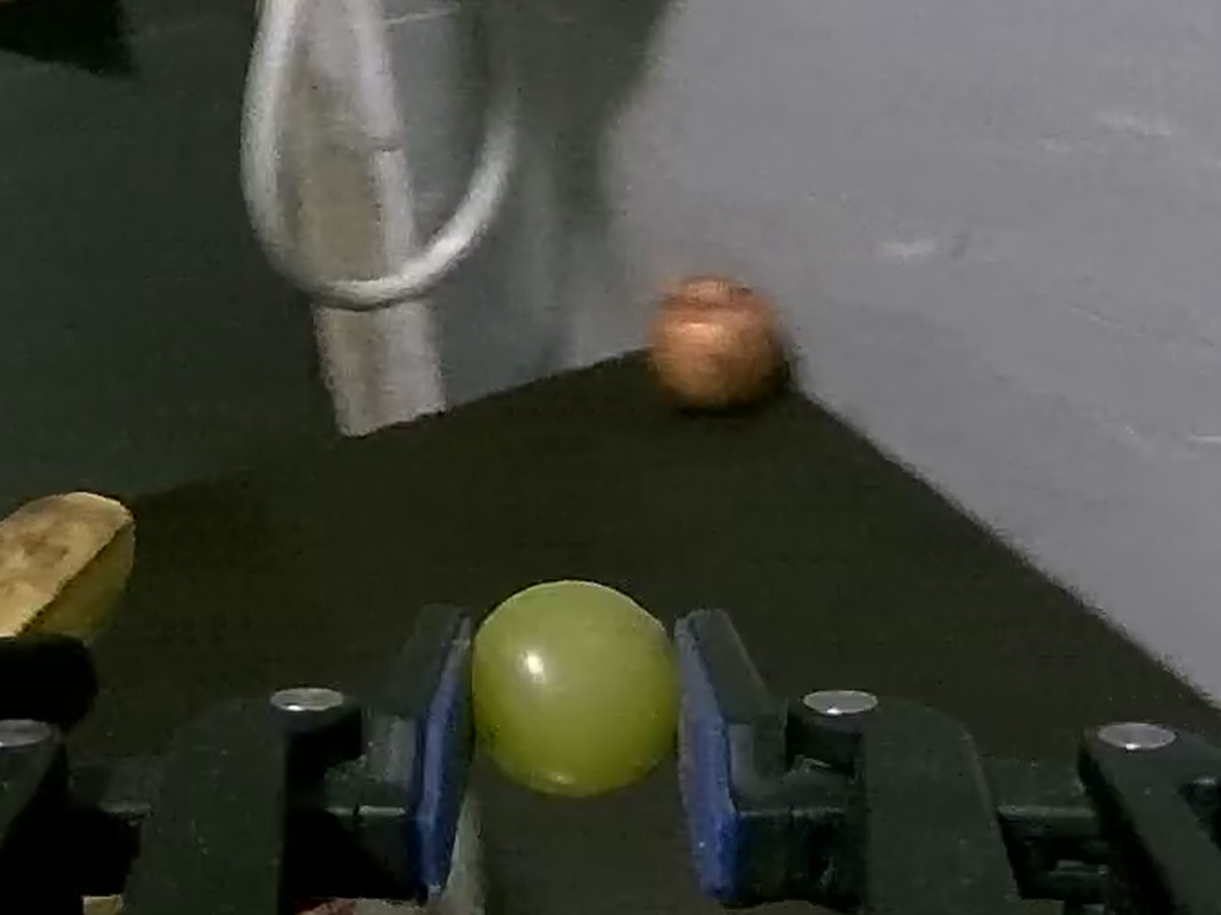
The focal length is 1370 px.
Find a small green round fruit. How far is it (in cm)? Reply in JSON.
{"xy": [573, 678], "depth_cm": 13.5}
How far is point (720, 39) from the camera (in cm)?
66.2
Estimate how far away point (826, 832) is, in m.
0.097
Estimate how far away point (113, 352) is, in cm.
128.3
